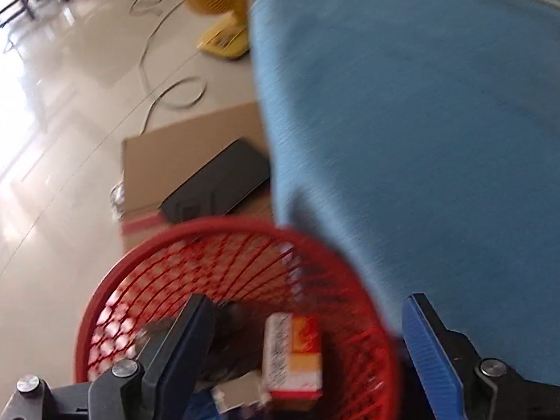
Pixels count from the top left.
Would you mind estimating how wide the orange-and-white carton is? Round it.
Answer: Approx. 0.04 m.
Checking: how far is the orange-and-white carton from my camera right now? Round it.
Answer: Approx. 0.24 m.
